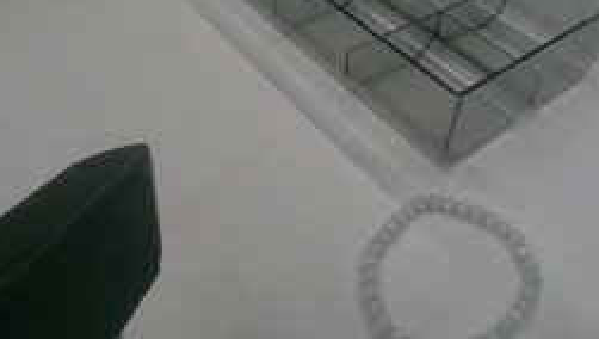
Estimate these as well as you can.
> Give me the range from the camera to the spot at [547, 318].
Its depth is about 17.4 centimeters.
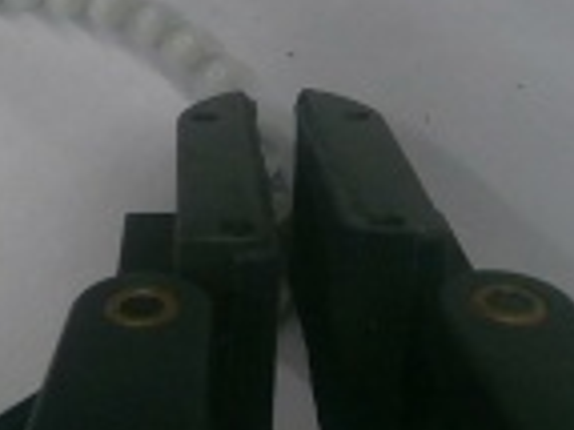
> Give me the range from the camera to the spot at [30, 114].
Its depth is about 11.0 centimeters.
